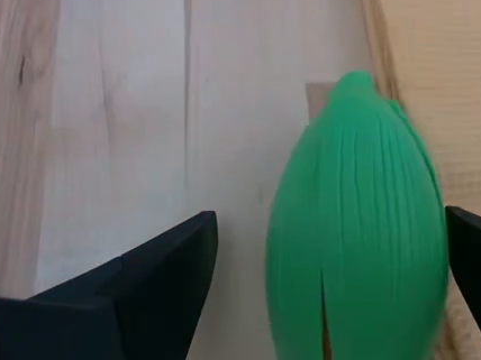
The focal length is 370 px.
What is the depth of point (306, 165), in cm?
9.5
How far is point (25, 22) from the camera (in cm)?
12.9
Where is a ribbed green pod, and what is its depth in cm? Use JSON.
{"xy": [356, 251], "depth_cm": 8.3}
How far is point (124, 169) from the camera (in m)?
0.119
